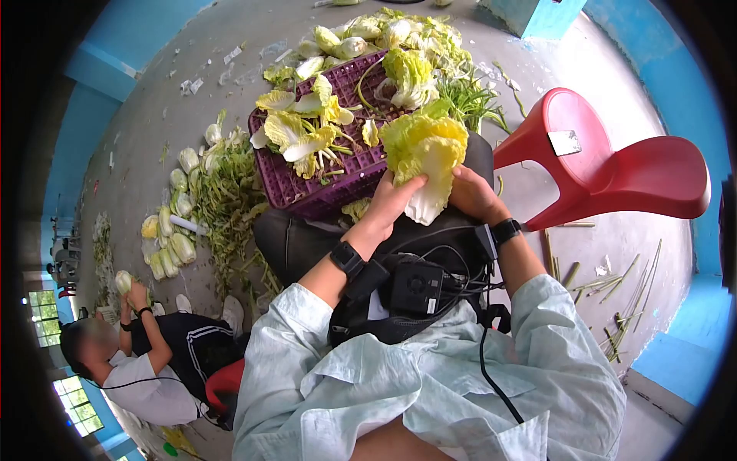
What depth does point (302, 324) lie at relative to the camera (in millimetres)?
326

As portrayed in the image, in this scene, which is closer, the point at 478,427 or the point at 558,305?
the point at 478,427

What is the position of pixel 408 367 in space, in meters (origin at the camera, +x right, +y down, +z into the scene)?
(0.034, 0.142, 0.225)

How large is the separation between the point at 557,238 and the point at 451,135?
92.7 cm

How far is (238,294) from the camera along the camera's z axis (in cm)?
106.2

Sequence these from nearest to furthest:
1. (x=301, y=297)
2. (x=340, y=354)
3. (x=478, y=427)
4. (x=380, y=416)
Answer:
1. (x=478, y=427)
2. (x=380, y=416)
3. (x=340, y=354)
4. (x=301, y=297)

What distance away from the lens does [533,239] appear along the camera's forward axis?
3.052ft

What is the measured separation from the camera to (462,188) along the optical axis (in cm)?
42.8

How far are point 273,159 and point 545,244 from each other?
1.163 metres

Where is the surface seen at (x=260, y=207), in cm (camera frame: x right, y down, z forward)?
(-54.1, -12.7, 99.7)

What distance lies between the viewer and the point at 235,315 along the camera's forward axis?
1000mm

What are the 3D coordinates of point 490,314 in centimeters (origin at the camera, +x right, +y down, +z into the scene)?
(22.3, 15.8, 41.1)

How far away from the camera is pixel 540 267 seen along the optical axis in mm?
353

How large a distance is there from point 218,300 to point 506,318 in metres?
1.354

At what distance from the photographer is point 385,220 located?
0.383 m

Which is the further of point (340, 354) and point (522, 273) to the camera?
point (522, 273)

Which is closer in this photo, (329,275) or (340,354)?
(340,354)

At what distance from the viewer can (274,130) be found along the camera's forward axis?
1.980 ft

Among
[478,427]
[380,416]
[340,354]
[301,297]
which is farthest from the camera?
[301,297]

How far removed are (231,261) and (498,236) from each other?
121.2 centimetres

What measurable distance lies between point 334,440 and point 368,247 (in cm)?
28.5

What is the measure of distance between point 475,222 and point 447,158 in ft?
0.453

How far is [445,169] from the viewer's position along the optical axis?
384 millimetres
